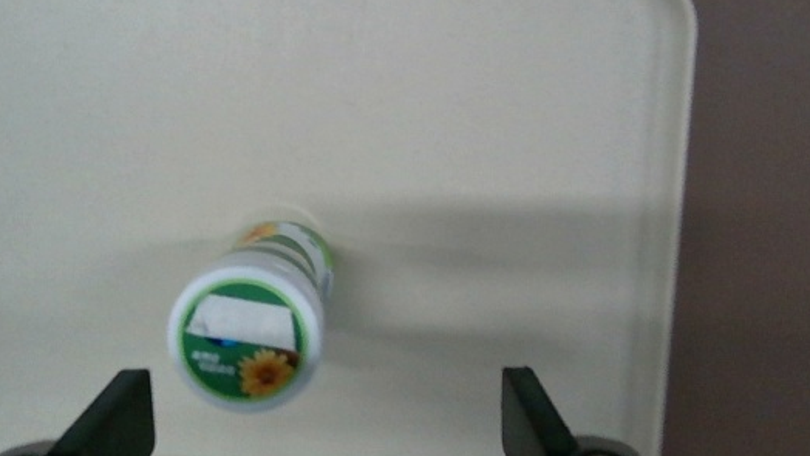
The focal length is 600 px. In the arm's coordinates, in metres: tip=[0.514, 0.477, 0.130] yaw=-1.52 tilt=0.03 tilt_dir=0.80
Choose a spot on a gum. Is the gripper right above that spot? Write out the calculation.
Gum: pixel (251, 330)
Spot straight below the gripper: (355, 248)
Offset right in the image ≈ -0.025 m
Offset up in the image ≈ 0.006 m (measured in the arm's xy plane; from this camera angle, the point appears below the landing spot)
Image right, in the arm's axes = (cos(yaw), sin(yaw)) = (cos(-1.52), sin(-1.52)) = (0.051, -0.999)
Image up, in the arm's axes = (-sin(yaw), cos(yaw)) = (0.999, 0.051)
Move = offset right × image right + offset up × image up = -0.025 × (0.051, -0.999) + 0.006 × (0.999, 0.051) = (0.005, 0.025) m
New position = tip + move = (0.514, 0.477) + (0.005, 0.025) = (0.519, 0.502) m
Length of the move = √(0.005² + 0.025²) = 0.025 m
Lined up (within 0.02 m)? 0.025 ≥ 0.02, so no
